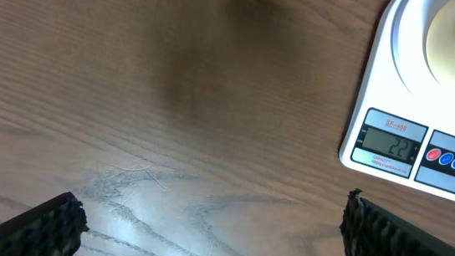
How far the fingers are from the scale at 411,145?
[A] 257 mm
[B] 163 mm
A

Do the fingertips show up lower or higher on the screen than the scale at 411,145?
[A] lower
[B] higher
A

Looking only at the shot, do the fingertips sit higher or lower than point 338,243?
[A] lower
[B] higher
B

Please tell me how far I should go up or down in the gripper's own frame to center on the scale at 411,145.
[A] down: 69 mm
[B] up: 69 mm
A

